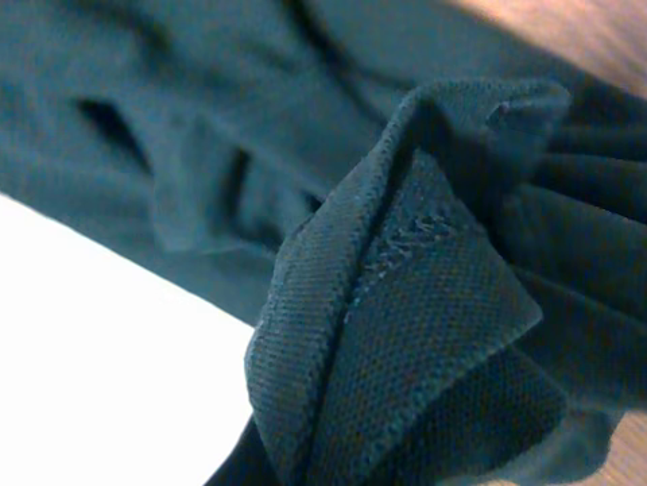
what depth is pixel (146, 354) at
Give it in inches.
9.5in
Checking: how far is pixel (572, 85) from pixel (320, 369) (inches)?
7.2in
Camera-to-pixel (22, 37) range (inches)?
8.0in
Do you think pixel (320, 369) or pixel (572, 85) is closer to the camera?
Pixel (320, 369)
Which one is more in the foreground, pixel (225, 384) or pixel (138, 87)?
Pixel (138, 87)
